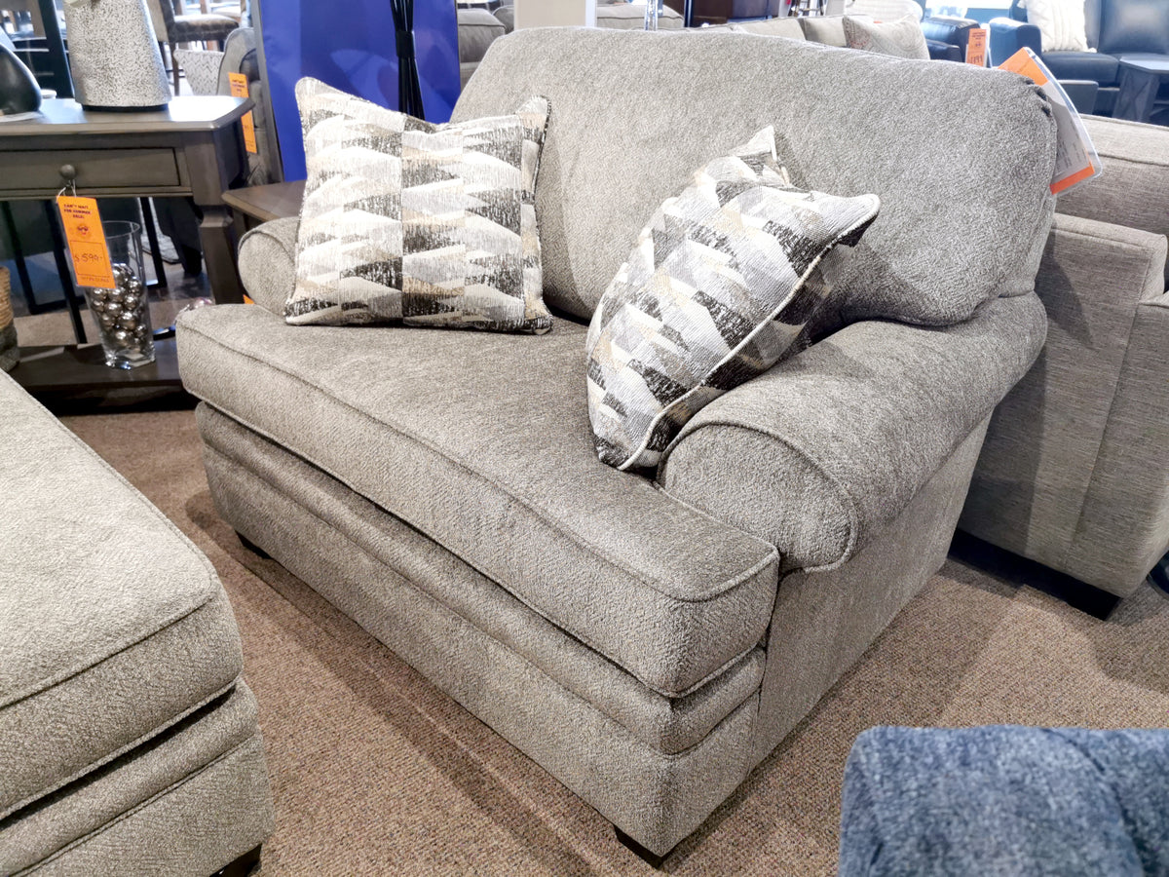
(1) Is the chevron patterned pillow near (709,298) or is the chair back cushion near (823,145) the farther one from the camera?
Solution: The chair back cushion.
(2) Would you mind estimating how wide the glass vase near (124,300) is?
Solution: Roughly 0.4ft.
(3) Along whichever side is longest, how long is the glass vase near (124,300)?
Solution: Roughly 1.1ft.
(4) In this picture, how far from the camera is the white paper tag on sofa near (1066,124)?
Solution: Roughly 5.8ft.
